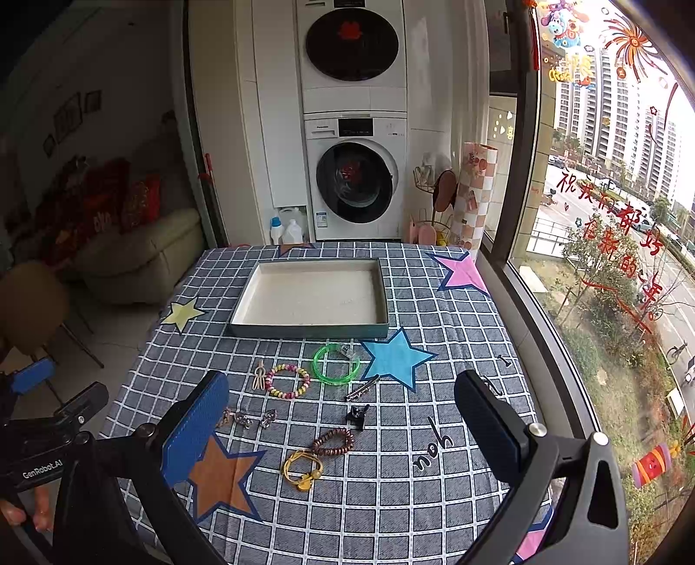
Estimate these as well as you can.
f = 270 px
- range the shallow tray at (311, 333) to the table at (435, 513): 35.1 cm
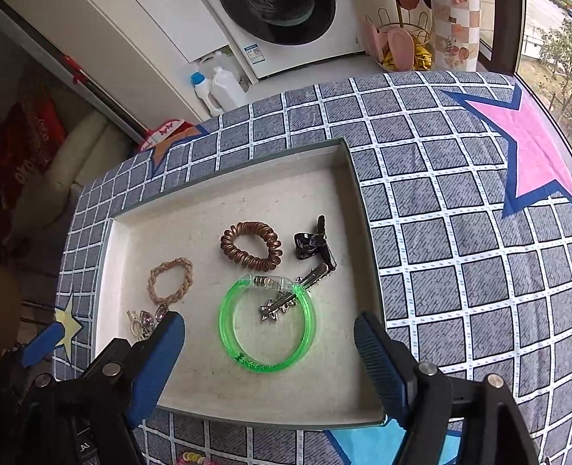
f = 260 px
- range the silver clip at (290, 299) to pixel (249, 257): 4.9 cm
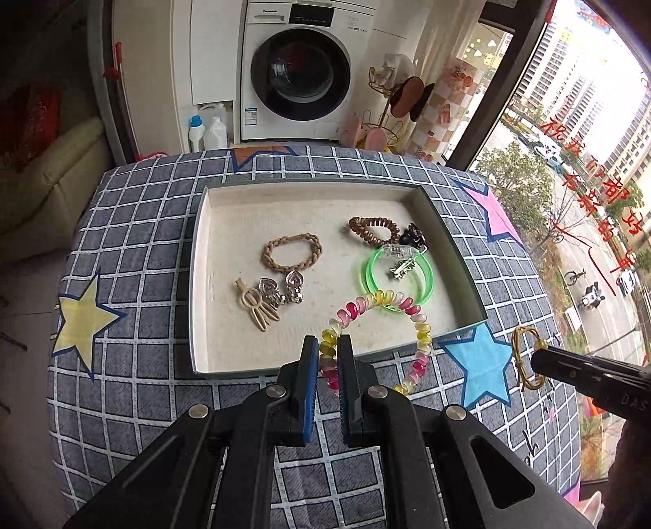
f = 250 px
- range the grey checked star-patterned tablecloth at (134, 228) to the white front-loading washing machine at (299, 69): 107.1 cm
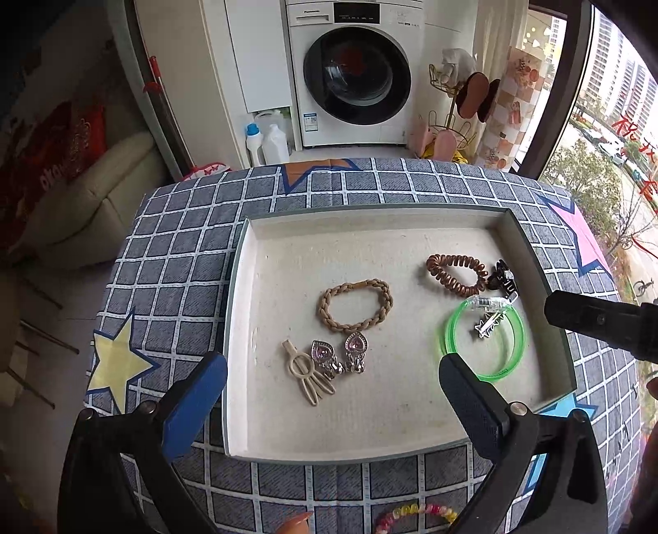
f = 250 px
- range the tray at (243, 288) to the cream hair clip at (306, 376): 9.4 cm
